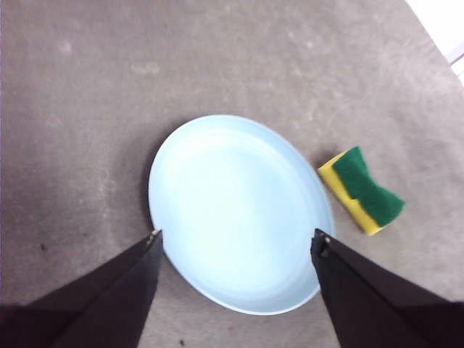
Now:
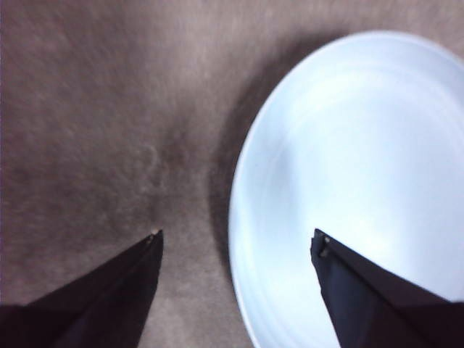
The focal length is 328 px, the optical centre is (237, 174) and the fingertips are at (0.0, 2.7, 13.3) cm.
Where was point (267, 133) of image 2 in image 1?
[164, 162]
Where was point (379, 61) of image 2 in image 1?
[227, 130]
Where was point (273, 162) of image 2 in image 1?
[170, 178]
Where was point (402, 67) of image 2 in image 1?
[240, 134]
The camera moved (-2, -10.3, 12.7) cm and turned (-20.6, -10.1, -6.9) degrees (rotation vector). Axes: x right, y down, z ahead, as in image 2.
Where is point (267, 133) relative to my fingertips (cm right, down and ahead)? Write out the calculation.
Same point in image 1: (164, 162)
Lens distortion: small
Corrected for the turn = (164, 162) rotated by (20.6, 10.1, 6.9) degrees = (229, 33)
Disparity in y = 33 - 133 = -100 px
Pixels from centre = 33 - 174 = -141 px
Depth = (focal length * move down - pixels from centre * move ahead) / disparity = (328 * (-10.3) - (-141) * 12.7) / (-100) = (-3378.4 - (-1790.7)) / (-100) = -1587.7 / (-100) = 15.9 cm
Right of the camera = (x - centre x) * depth / focal length = (267 - 237) * 15.9 / 328 = 1.5 cm
Down from the camera = (y - centre y) * depth / focal length = (133 - 174) * 15.9 / 328 = -2.0 cm
From the fingertips = (right, down, depth) - fingertips = (1.5, -2.0, 15.9) - (0.0, 2.7, 13.3) = (1.5, -4.7, 2.6) cm
Is that point where the fingertips would close? no
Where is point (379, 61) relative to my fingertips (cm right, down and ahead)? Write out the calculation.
Same point in image 1: (227, 130)
Lens distortion: small
Corrected for the turn = (227, 130) rotated by (20.6, 10.1, 6.9) degrees = (302, -1)
Disparity in x = 302 - 379 = -77 px
Pixels from centre = 302 - 237 = 65 px
Depth = (focal length * move right - pixels from centre * move ahead) / disparity = (328 * (-2) - 65 * 12.7) / (-77) = (-656 - 825.5) / (-77) = -1481.5 / (-77) = 19.2 cm
Right of the camera ≈ 8.2 cm
Down from the camera ≈ -6.5 cm
From the fingertips = (right, down, depth) - fingertips = (8.2, -6.5, 19.2) - (0.0, 2.7, 13.3) = (8.2, -9.2, 5.9) cm
Is that point where the fingertips would close? no
